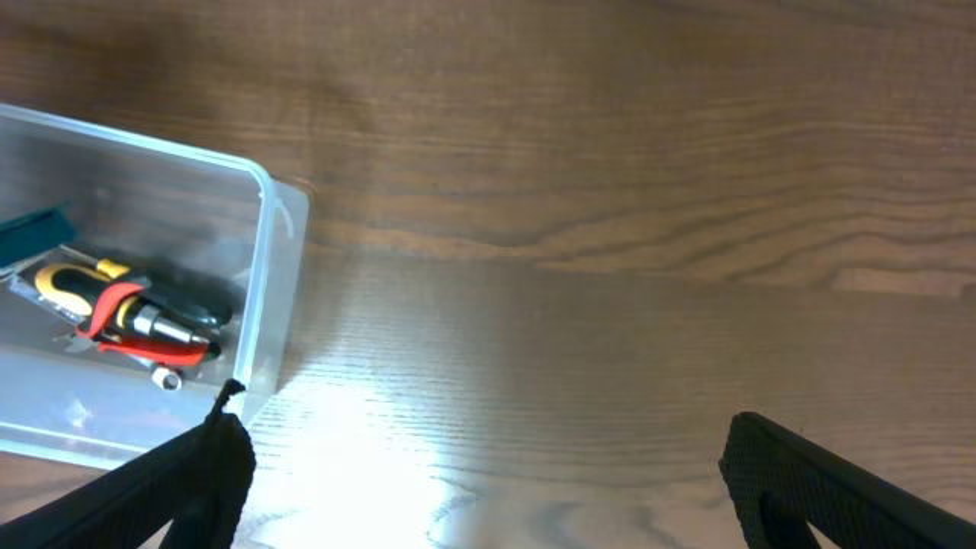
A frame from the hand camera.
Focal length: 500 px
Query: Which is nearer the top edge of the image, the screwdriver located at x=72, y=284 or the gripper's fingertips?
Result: The screwdriver located at x=72, y=284 is closer to the top edge than the gripper's fingertips.
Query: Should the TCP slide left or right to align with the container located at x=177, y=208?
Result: Going by the photo, left.
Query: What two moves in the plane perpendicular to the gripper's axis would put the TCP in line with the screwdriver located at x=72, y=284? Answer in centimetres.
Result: Move the gripper 27.6 centimetres left and 7.2 centimetres down.
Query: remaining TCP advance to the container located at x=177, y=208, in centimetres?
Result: 27.4 centimetres.
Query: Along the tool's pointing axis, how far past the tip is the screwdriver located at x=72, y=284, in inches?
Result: Roughly 8.7 inches ahead of the tips.
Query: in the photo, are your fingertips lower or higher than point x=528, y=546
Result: In the photo, the fingertips appear higher than point x=528, y=546.
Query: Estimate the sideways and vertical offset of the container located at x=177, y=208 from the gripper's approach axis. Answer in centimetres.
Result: Aligning the claw with the container located at x=177, y=208 in gripper coordinates takes 22.6 centimetres left and 3.6 centimetres down.
